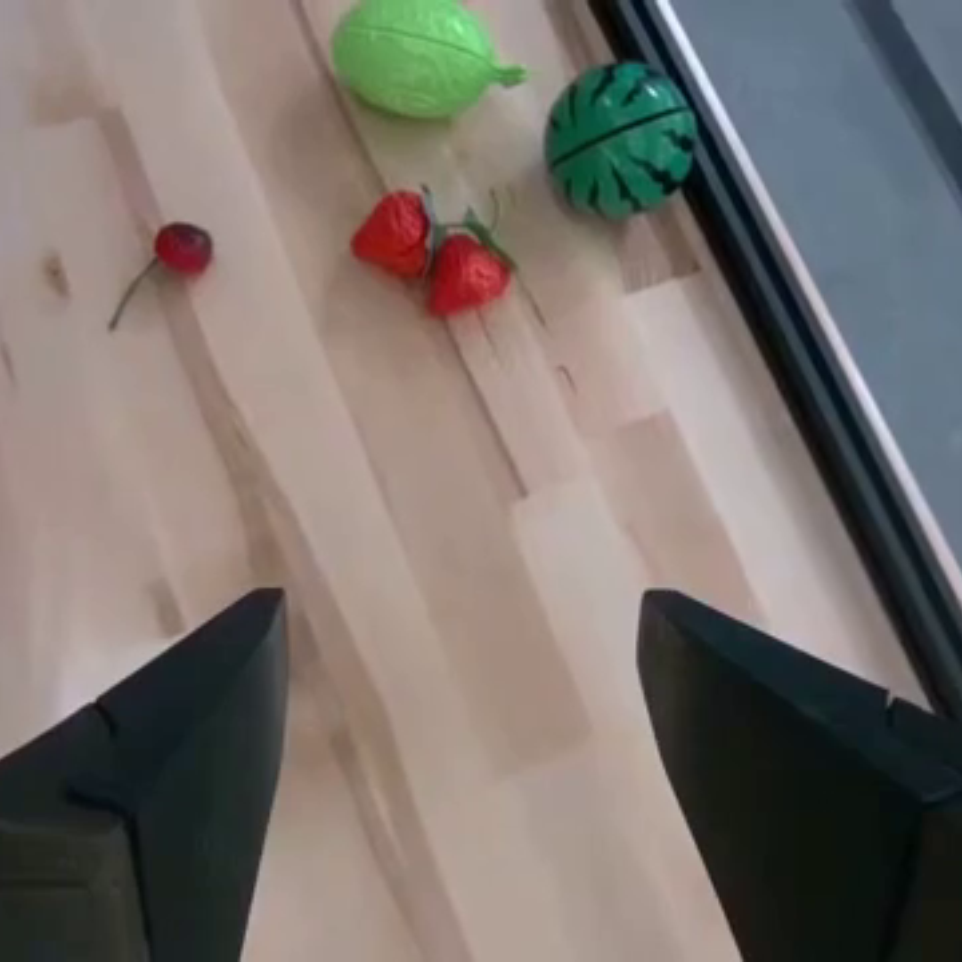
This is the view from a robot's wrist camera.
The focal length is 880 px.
Query: With x increasing rightward in the image, would sorting the list [the cherry at (x=177, y=252), the dark green melon] by descending x leave it unchanged?
Result: no
Query: Suppose the light green fruit at (x=420, y=54) gets packed so it sits right over the dark green melon. In the photo, does the light green fruit at (x=420, y=54) move left or right?
Result: right
Query: Sweeping your eyes left to right across the picture, which one do you see second, the light green fruit at (x=420, y=54) or the cherry at (x=177, y=252)?
Result: the light green fruit
